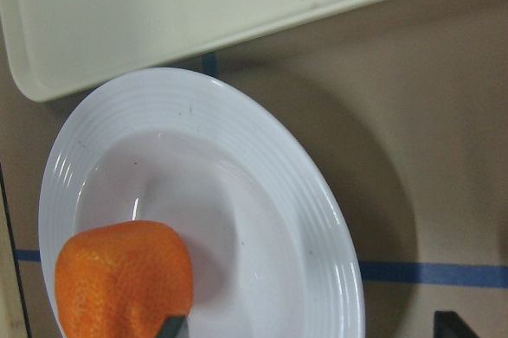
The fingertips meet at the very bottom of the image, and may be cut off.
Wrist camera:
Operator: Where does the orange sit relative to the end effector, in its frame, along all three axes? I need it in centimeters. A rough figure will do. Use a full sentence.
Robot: Getting the fingertips onto the orange requires moving 8 centimeters left, 1 centimeter up and 3 centimeters forward.
